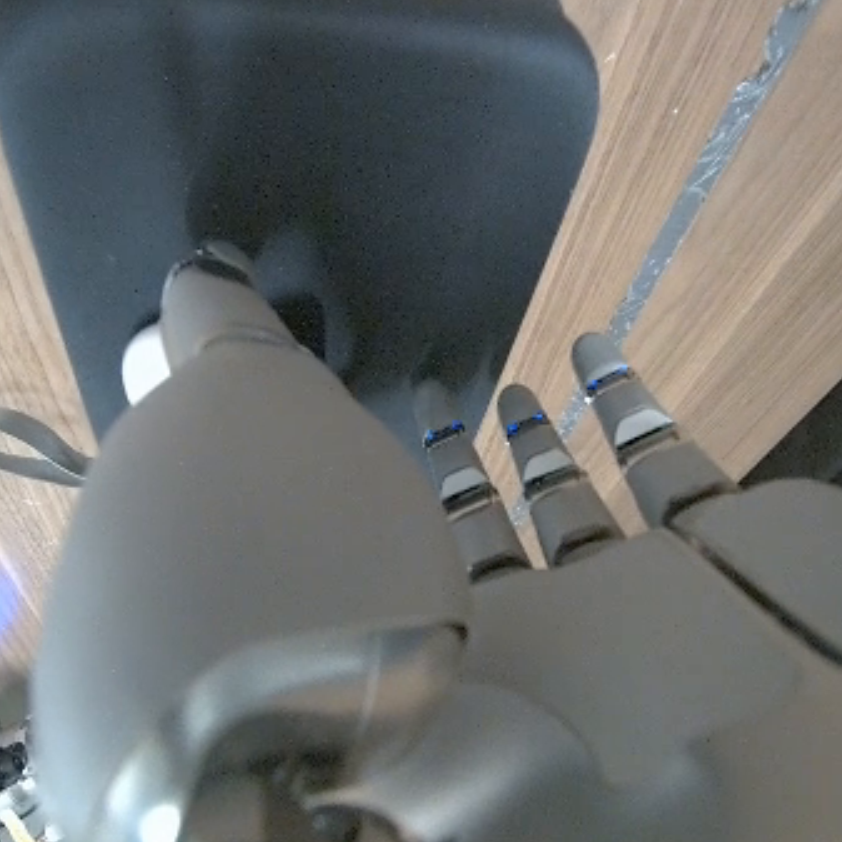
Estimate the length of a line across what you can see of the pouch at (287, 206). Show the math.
Real span ≈ 13.9 cm
Edge pixels: (21, 206), (565, 206)
Apparent span = 565 - 21 = 544 px
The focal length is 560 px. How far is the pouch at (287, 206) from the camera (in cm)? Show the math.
Depth = focal length × real span / apparent span = 560 × 13.9 / 544 = 14.3 cm
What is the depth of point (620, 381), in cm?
11.9
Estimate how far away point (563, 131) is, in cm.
14.6
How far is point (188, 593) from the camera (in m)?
0.049
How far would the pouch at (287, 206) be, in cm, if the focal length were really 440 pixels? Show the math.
Depth = focal length × real span / apparent span = 440 × 13.9 / 544 = 11.2 cm
